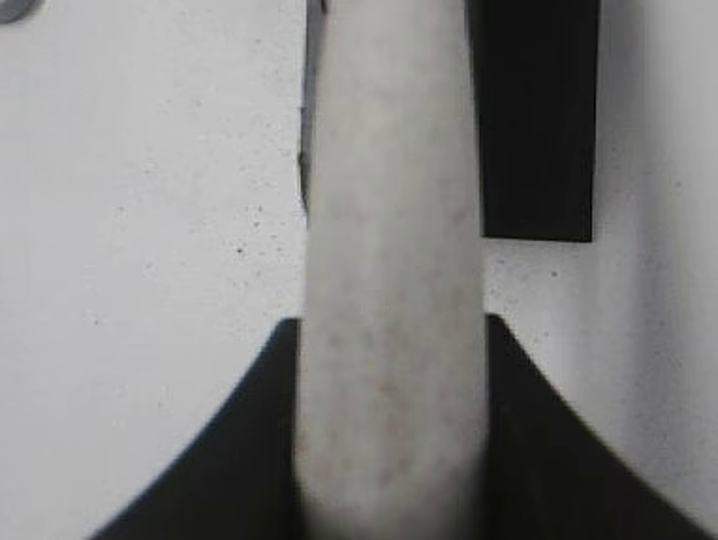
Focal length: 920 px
shallower of point (435, 155) and point (44, 238): point (435, 155)
point (442, 185)/point (572, 6) farther from lens: point (572, 6)
point (44, 399) depth (from camera) (cm): 27.8
